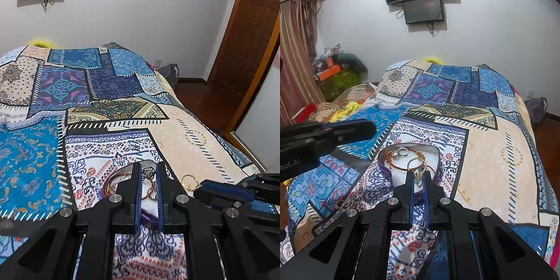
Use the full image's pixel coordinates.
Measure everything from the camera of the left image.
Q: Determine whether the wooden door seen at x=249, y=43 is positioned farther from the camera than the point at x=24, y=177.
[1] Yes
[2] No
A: 1
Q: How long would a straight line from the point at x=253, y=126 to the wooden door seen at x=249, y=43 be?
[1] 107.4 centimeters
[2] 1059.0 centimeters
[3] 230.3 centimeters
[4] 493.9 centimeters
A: 1
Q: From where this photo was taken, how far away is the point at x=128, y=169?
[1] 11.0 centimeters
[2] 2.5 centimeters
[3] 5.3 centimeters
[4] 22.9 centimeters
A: 4
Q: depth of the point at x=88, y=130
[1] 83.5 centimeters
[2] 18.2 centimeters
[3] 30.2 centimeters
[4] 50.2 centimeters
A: 3
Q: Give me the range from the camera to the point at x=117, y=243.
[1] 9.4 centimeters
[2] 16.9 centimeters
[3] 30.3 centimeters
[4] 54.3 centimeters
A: 2
